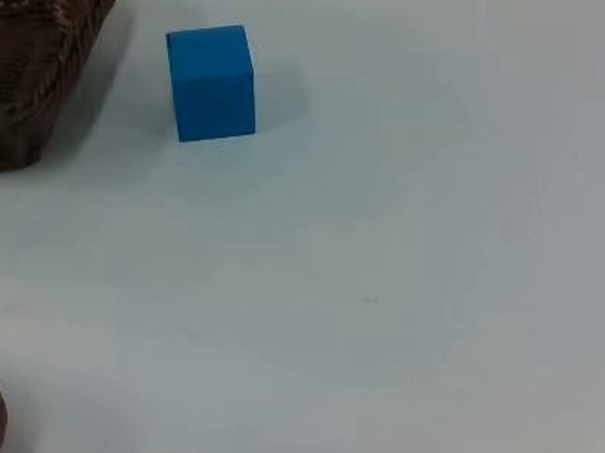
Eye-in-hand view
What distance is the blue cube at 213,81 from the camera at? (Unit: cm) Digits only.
55.0
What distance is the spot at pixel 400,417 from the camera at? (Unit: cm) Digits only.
44.6
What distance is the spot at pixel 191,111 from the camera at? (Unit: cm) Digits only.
56.4
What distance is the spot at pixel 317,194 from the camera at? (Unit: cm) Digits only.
54.9
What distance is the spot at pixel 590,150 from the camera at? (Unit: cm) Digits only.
57.7
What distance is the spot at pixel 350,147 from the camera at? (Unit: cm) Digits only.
57.8
